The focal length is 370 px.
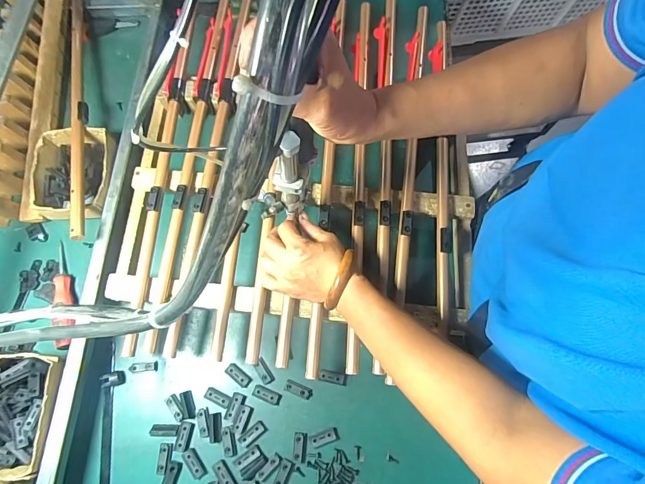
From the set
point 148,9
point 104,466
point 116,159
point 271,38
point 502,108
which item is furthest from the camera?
point 148,9

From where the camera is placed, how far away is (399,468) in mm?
488

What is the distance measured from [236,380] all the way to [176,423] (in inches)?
3.66

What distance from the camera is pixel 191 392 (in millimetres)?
504

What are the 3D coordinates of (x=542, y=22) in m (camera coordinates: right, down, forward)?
(0.610, -0.608, 1.024)

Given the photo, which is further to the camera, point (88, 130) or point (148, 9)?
point (148, 9)

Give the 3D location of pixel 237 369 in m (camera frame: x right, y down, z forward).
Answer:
(-0.118, 0.177, 0.513)

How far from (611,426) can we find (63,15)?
93.5cm

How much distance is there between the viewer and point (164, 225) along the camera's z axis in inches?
22.32

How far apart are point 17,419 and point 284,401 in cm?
32.5

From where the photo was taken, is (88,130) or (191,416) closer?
(191,416)

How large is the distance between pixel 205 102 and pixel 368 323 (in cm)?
41.8

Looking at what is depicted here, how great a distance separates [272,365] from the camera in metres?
0.516

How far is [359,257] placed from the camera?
0.497m

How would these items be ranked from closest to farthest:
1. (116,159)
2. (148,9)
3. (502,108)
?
1. (502,108)
2. (116,159)
3. (148,9)

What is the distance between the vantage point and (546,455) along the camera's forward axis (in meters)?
0.241

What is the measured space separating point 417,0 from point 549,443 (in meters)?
0.759

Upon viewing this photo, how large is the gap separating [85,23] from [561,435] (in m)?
0.907

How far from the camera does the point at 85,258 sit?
0.567 m

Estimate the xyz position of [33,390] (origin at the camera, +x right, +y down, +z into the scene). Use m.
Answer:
(-0.358, 0.184, 0.459)

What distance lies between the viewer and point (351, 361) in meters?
0.460

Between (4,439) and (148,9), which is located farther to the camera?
(148,9)

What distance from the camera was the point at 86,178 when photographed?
0.567 m
